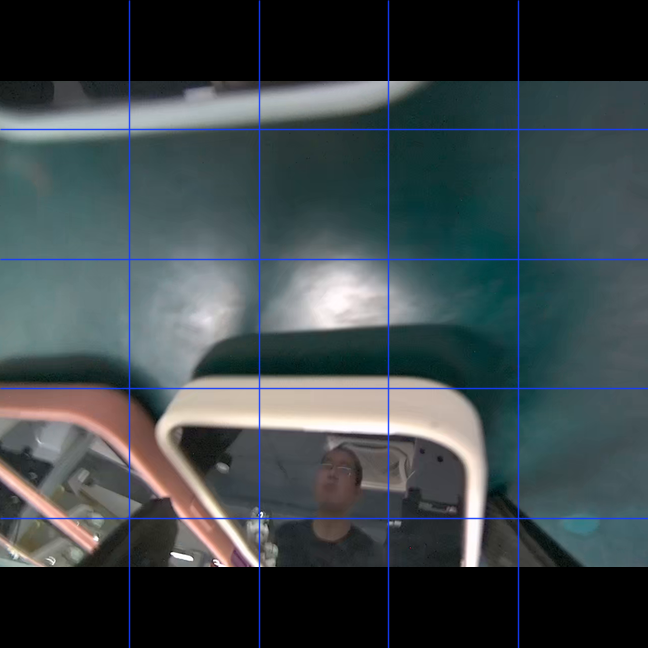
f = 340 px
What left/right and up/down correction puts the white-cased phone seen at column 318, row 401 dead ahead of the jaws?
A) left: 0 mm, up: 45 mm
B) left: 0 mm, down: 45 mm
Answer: A
